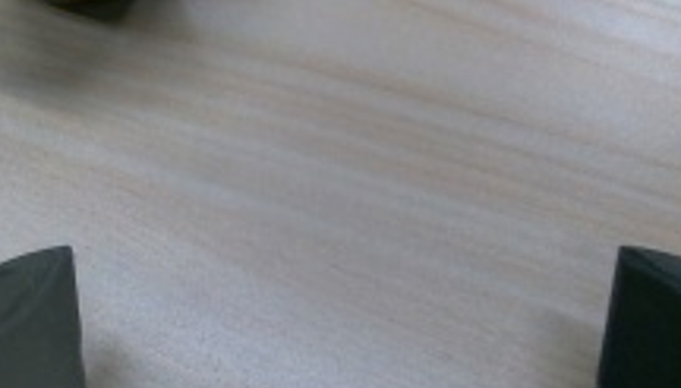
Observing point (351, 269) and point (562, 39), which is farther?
point (562, 39)

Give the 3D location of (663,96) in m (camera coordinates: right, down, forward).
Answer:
(0.062, -0.019, 0.141)

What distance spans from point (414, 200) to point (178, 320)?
0.153 feet

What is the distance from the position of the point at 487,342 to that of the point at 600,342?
0.02 m

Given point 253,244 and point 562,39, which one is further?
point 562,39

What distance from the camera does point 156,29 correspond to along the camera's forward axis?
0.467 feet

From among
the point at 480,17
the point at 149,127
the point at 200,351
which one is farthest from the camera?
the point at 480,17

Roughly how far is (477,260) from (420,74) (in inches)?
1.64

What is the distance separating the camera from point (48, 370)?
0.243 ft

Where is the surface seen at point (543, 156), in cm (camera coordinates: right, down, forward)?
(3.7, -0.7, 13.1)

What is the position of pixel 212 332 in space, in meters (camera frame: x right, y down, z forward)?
(-0.021, 0.022, 0.109)

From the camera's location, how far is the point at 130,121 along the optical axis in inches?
5.11

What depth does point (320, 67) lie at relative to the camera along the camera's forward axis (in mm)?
139

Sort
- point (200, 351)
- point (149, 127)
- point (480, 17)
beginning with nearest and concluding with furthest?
1. point (200, 351)
2. point (149, 127)
3. point (480, 17)

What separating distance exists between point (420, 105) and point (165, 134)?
0.05 metres

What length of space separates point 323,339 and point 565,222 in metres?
0.05

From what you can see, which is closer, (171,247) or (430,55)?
(171,247)

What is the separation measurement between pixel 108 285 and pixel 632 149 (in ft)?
0.32

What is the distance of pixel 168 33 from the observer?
0.14 meters

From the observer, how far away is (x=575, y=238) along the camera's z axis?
12.2 cm

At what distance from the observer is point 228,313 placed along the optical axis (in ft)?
0.36

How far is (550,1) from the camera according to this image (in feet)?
0.50

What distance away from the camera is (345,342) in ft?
0.36
